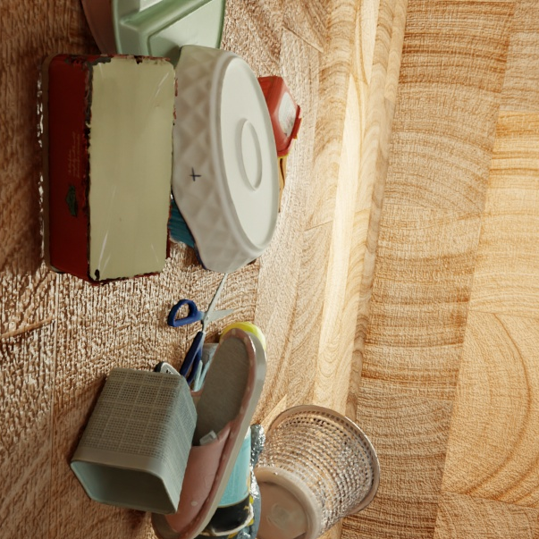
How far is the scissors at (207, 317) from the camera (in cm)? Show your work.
Edges: (226, 273), (182, 375)
True size across the view ~ 13.6 cm
Apparent size = sqrt((226 - 182)**2 + (375 - 273)**2) = 111 px
Focal length ~ 820 px
Depth = focal length * true size / apparent size = 820 * 13.6 / 111 = 100.5 cm
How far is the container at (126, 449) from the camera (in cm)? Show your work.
Edges: (134, 369), (134, 510)
True size across the view ~ 13.5 cm
Apparent size = 510 - 369 = 141 px
Depth = focal length * true size / apparent size = 820 * 13.5 / 141 = 78.5 cm
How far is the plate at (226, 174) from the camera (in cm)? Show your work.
Edges: (224, 50), (224, 273)
True size across the view ~ 20.0 cm
Apparent size = 273 - 50 = 223 px
Depth = focal length * true size / apparent size = 820 * 20.0 / 223 = 73.5 cm
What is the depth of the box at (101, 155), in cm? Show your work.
Edges: (108, 56), (108, 281)
True size across the view ~ 17.1 cm
Apparent size = 281 - 56 = 225 px
Depth = focal length * true size / apparent size = 820 * 17.1 / 225 = 62.3 cm
